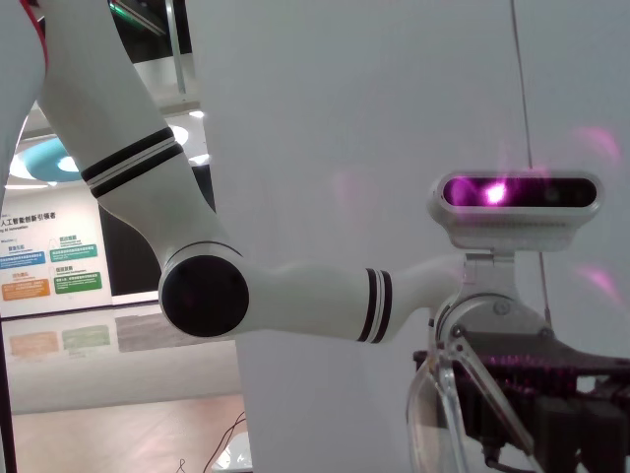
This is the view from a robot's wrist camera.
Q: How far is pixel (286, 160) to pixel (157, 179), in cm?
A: 32.9 cm
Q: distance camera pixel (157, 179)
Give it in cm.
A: 38.4 cm
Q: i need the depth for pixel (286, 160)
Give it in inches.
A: 27.7 in
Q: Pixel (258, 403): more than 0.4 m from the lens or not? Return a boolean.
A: true
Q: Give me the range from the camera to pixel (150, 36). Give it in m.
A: 3.533 m
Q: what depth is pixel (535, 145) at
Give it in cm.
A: 65.7 cm
